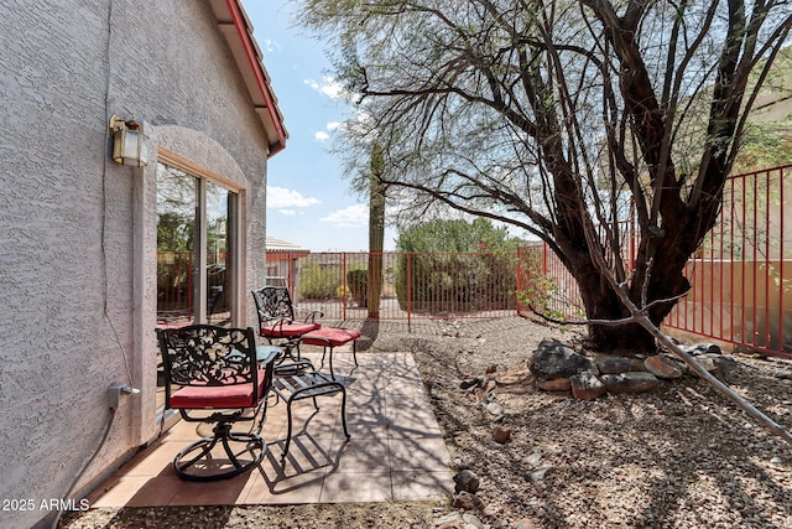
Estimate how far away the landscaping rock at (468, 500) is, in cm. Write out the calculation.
Edges: (453, 498), (484, 506)
Physical size: about 21.0 cm
Apparent size = sqrt((484 - 453)^2 + (506 - 498)^2) = 32 px
Focal length: about 370 px
Distance from the camera = focal length * physical size / apparent size = 370 * 21.0 / 32 = 242.8 cm
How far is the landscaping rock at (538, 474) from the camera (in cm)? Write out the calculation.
Edges: (529, 478), (553, 467)
Physical size: about 19.3 cm
Apparent size = sqrt((553 - 529)^2 + (478 - 467)^2) = 26 px
Distance from the camera = focal length * physical size / apparent size = 370 * 19.3 / 26 = 274.7 cm
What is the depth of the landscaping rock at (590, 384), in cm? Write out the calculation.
Edges: (570, 386), (605, 386)
Physical size: about 36.1 cm
Apparent size = 605 - 570 = 35 px
Distance from the camera = focal length * physical size / apparent size = 370 * 36.1 / 35 = 381.6 cm
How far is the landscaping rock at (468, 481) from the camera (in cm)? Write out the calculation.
Edges: (453, 480), (480, 480)
Physical size: about 18.7 cm
Apparent size = 480 - 453 = 27 px
Distance from the camera = focal length * physical size / apparent size = 370 * 18.7 / 27 = 256.3 cm
